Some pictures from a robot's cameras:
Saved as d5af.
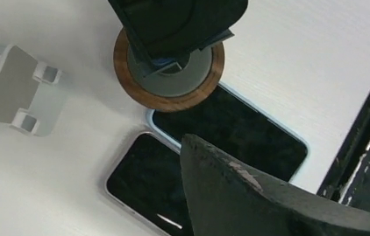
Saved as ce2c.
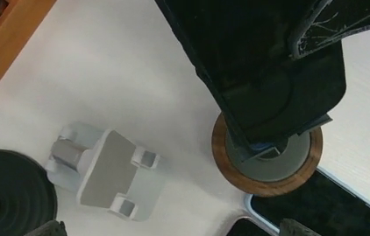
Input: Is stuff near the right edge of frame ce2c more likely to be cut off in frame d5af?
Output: no
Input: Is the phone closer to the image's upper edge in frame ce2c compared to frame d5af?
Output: no
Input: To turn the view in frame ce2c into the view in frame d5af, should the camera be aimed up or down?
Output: down
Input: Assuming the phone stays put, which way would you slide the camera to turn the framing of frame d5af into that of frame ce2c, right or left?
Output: left
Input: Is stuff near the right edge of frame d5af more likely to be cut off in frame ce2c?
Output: yes
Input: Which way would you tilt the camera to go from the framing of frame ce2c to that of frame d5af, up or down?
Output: down
